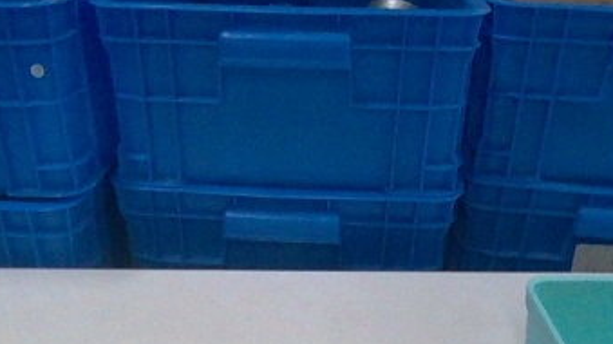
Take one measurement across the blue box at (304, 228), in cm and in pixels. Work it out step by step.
Real size ≈ 29.5 cm
Edges: (125, 222), (447, 234)
Size in pixels = √((447 - 125)² + (234 - 222)²) = 322 px
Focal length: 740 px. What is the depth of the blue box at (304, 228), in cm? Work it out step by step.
Depth = focal length × real size / size in pixels = 740 × 29.5 / 322 = 67.8 cm
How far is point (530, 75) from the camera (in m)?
0.625
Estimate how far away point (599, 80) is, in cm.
61.9
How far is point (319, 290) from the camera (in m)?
0.604
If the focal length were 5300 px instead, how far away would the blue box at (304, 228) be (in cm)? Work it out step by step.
Depth = focal length × real size / size in pixels = 5300 × 29.5 / 322 = 485.6 cm
